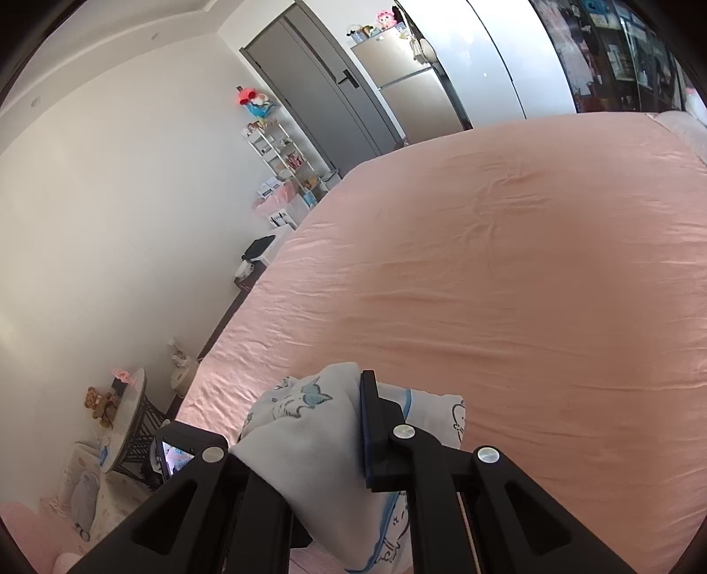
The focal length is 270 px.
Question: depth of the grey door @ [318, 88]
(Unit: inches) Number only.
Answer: 74.0

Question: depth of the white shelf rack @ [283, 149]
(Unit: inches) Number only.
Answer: 81.7

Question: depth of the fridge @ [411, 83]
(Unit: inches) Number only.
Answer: 51.3

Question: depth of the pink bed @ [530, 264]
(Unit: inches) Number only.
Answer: 14.1

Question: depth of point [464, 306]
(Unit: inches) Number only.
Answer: 15.1

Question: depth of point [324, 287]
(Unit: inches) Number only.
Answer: 24.6

